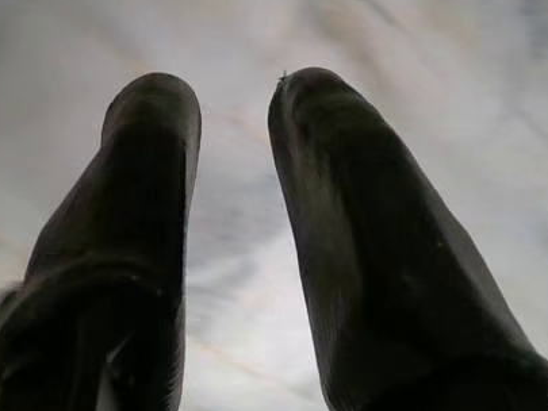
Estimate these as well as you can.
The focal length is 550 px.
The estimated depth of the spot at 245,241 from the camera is 62.9 cm.
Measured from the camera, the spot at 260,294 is 64.1 cm away.
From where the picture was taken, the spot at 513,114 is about 71.2 cm away.
